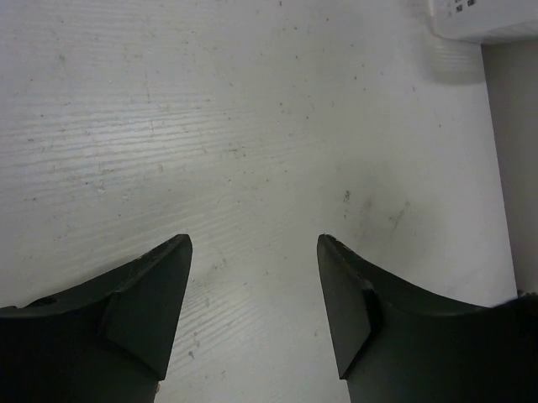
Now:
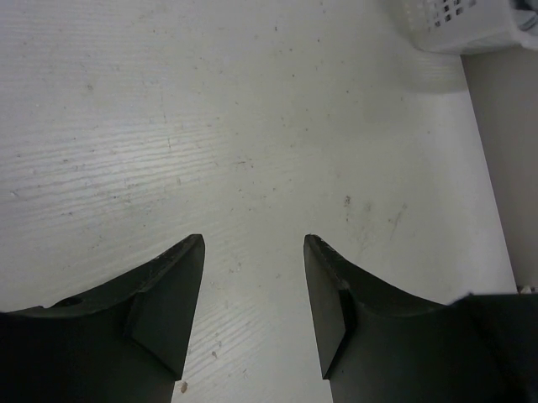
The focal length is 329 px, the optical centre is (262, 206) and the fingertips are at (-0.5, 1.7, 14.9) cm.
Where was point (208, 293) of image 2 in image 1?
[187, 290]
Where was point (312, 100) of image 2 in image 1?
[315, 85]
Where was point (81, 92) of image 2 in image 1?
[52, 63]
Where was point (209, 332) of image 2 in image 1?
[187, 331]
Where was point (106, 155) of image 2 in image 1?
[78, 136]
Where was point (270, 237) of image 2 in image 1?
[260, 232]
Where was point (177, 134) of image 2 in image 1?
[162, 116]
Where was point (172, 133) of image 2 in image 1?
[156, 115]
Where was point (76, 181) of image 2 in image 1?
[43, 164]
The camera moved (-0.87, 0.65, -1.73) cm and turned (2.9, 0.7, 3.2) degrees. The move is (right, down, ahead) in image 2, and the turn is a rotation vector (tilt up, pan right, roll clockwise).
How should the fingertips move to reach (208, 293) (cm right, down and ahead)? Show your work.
Match in image 1: (187, 290)
Lens distortion: small
Corrected for the turn = (187, 290) rotated by (-2.9, -0.7, -3.2) degrees = (187, 313)
Disparity in x = 187 − 208 = -21 px
Pixels from centre = 187 − 262 = -75 px
Depth = (focal length × move right − pixels from centre × move ahead) ÷ disparity = (329 × (-0.87) − (-75) × (-1.73)) ÷ (-21) = (-286.23 − 129.75) ÷ (-21) = -415.98 ÷ (-21) = 19.8 cm
Right of the camera = (x − centre x) × depth ÷ focal length = (208 − 262) × 19.8 ÷ 329 = -3.2 cm
Down from the camera = (y − centre y) × depth ÷ focal length = (293 − 206) × 19.8 ÷ 329 = 5.2 cm
From the fingertips = (right, down, depth) − fingertips = (-3.2, 5.2, 19.8) − (-0.5, 1.7, 14.9) = (-2.7, 3.5, 4.9) cm
Between the fingers? no
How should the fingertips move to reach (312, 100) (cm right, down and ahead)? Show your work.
Match in image 1: (315, 85)
Lens distortion: small
Corrected for the turn = (315, 85) rotated by (-2.9, -0.7, -3.2) degrees = (304, 101)
Disparity in x = 304 − 312 = -8 px, too small to triangulate
Depth ≈ 28.7 cm
Right of the camera = (x − centre x) × depth ÷ focal length = (312 − 262) × 28.7 ÷ 329 = 4.4 cm
Down from the camera = (y − centre y) × depth ÷ focal length = (100 − 206) × 28.7 ÷ 329 = -9.2 cm
From the fingertips = (right, down, depth) − fingertips = (4.4, -9.2, 28.7) − (-0.5, 1.7, 14.9) = (4.9, -10.9, 13.8) cm
Between the fingers? no
